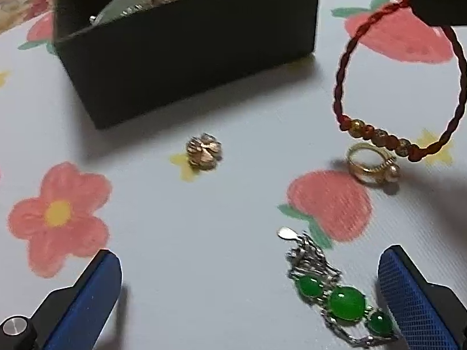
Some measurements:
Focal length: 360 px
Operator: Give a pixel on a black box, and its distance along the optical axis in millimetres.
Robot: [188, 18], 144 millimeters
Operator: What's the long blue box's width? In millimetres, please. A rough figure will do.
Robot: no long blue box visible
